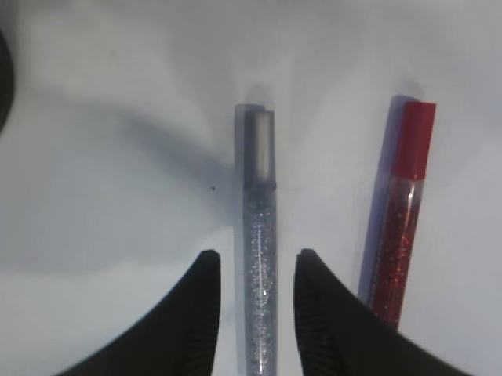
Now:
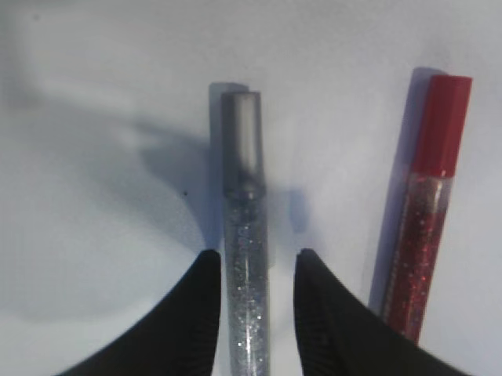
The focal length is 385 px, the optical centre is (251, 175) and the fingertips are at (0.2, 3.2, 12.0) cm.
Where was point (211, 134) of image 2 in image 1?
[235, 142]
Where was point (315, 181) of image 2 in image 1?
[315, 181]
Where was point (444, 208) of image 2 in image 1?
[417, 204]
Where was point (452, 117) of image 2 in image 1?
[421, 133]
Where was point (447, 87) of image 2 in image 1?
[418, 110]
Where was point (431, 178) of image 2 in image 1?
[407, 180]
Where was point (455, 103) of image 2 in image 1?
[423, 122]
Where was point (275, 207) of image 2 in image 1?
[283, 201]
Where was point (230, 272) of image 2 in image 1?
[247, 251]
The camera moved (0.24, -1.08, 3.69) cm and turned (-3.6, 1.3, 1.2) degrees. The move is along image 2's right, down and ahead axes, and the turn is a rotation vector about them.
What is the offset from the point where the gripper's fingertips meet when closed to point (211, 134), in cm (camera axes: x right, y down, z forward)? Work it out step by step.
Match in image 1: (235, 142)
Lens distortion: small
Corrected for the turn = (235, 142) rotated by (3.6, -1.3, -1.2) degrees = (225, 118)
Parallax in y = 118 − 134 = -16 px
Pixels from centre = 118 − 175 = -57 px
Depth = (focal length × move down − pixels from centre × move ahead) ÷ parallax = (385 × (-1.08) − (-57) × 3.69) ÷ (-16) = (-415.8 − (-210.33)) ÷ (-16) = -205.47 ÷ (-16) = 12.8 cm
Right of the camera = (x − centre x) × depth ÷ focal length = (211 − 251) × 12.8 ÷ 385 = -1.3 cm
Down from the camera = (y − centre y) × depth ÷ focal length = (134 − 175) × 12.8 ÷ 385 = -1.4 cm
From the fingertips = (right, down, depth) − fingertips = (-1.3, -1.4, 12.8) − (0.2, 3.2, 12.0) = (-1.5, -4.6, 0.8) cm
Between the fingers? no
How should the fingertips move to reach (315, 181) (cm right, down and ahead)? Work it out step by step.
Match in image 1: (315, 181)
Lens distortion: small
Corrected for the turn = (315, 181) rotated by (3.6, -1.3, -1.2) degrees = (306, 156)
Parallax in y = 156 − 181 = -25 px
Pixels from centre = 156 − 175 = -19 px
Depth = (focal length × move down − pixels from centre × move ahead) ÷ parallax = (385 × (-1.08) − (-19) × 3.69) ÷ (-25) = (-415.8 − (-70.11)) ÷ (-25) = -345.69 ÷ (-25) = 13.8 cm
Right of the camera = (x − centre x) × depth ÷ focal length = (315 − 251) × 13.8 ÷ 385 = 2.3 cm
Down from the camera = (y − centre y) × depth ÷ focal length = (181 − 175) × 13.8 ÷ 385 = 0.2 cm
From the fingertips = (right, down, depth) − fingertips = (2.3, 0.2, 13.8) − (0.2, 3.2, 12.0) = (2.1, -3.0, 1.8) cm
Between the fingers? no
